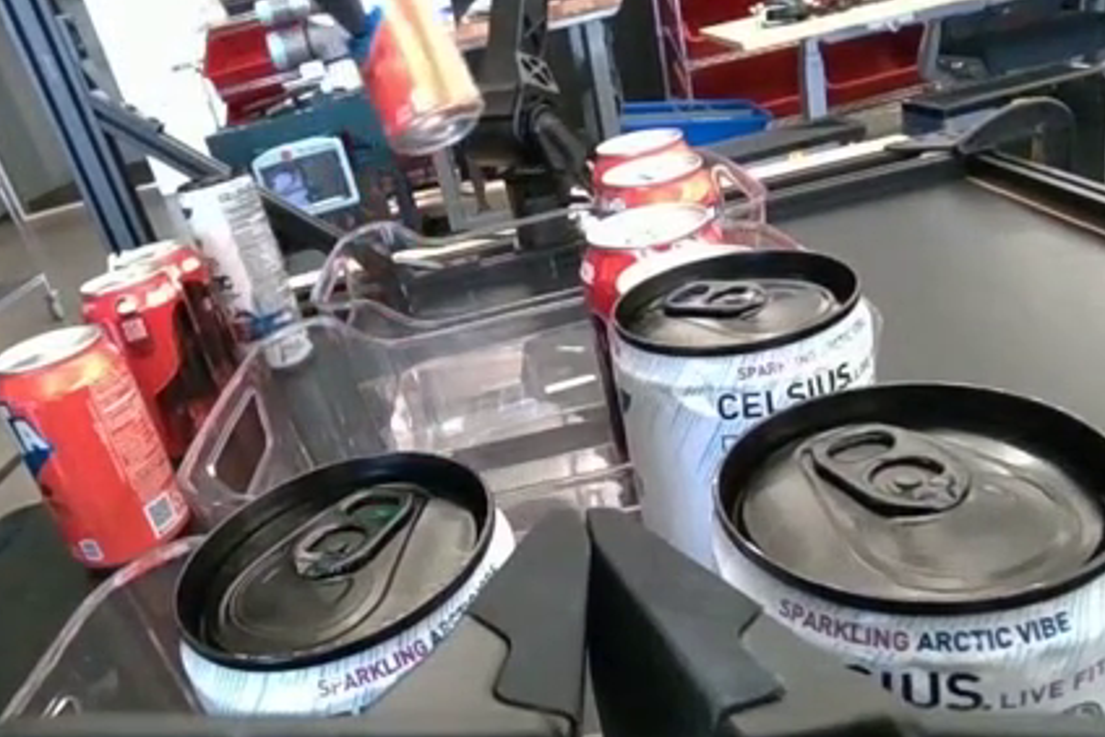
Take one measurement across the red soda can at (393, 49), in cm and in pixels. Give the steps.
Physical size ~ 6.0 cm
Opposite edges: (360, 65), (445, 26)
Apparent size = sqrt((445 - 360)**2 + (65 - 26)**2) = 94 px
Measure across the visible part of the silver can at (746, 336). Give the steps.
Physical size ~ 6.5 cm
Opposite edges: (636, 468), (816, 255)
Apparent size = sqrt((816 - 636)**2 + (468 - 255)**2) = 279 px
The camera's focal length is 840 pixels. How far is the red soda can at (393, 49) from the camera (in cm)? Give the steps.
Distance = focal length * physical size / apparent size = 840 * 6.0 / 94 = 53.6 cm
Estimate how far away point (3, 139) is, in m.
4.438
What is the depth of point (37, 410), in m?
0.410
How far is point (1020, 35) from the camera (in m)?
3.062
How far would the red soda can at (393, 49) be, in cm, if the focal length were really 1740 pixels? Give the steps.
Distance = focal length * physical size / apparent size = 1740 * 6.0 / 94 = 111.1 cm
